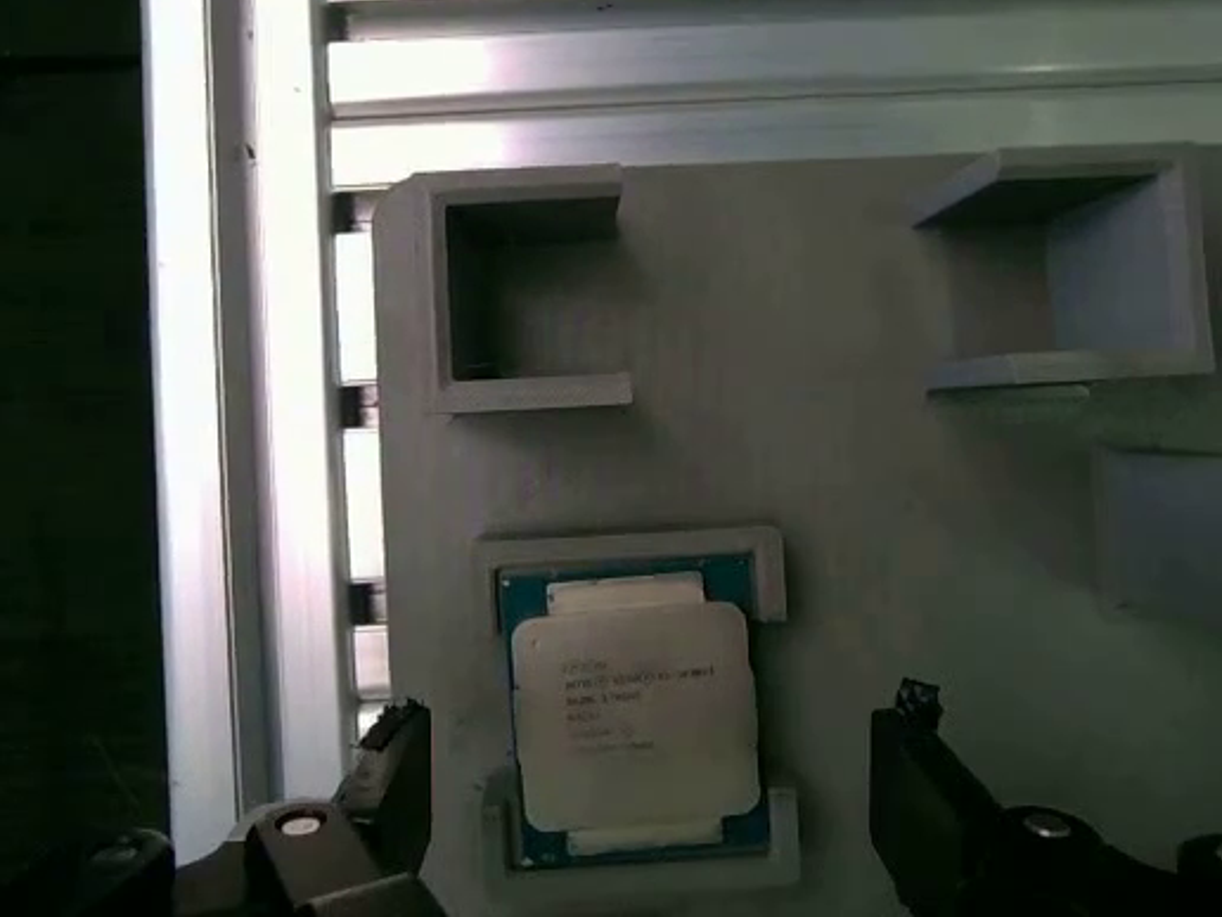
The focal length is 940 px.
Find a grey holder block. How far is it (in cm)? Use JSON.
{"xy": [1078, 278], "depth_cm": 17.7}
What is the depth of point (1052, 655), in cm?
18.6
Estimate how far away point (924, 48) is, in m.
0.198
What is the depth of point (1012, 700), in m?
0.185
